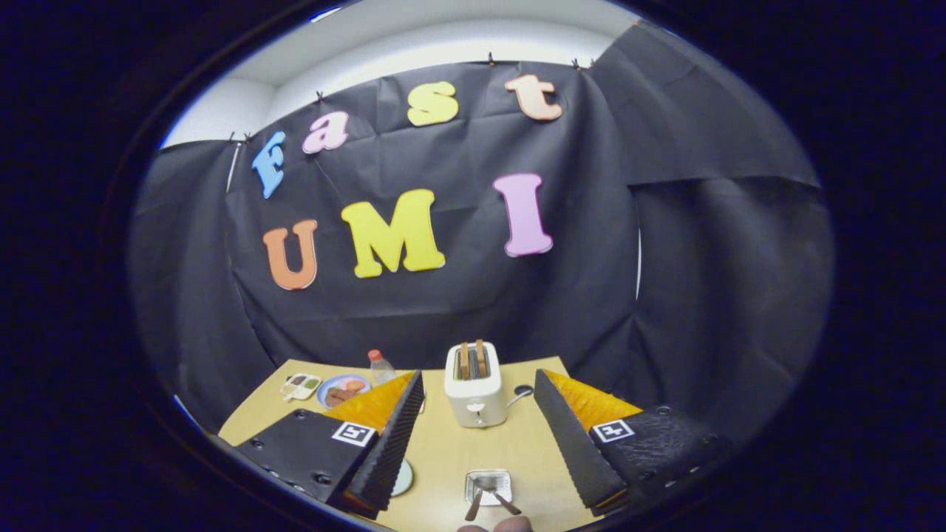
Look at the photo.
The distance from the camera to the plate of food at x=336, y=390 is 55.7 cm.
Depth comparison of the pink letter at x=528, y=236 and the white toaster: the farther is the pink letter.
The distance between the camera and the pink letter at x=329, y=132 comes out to 65.1 cm.
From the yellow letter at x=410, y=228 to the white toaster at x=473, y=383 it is 58.1 cm.
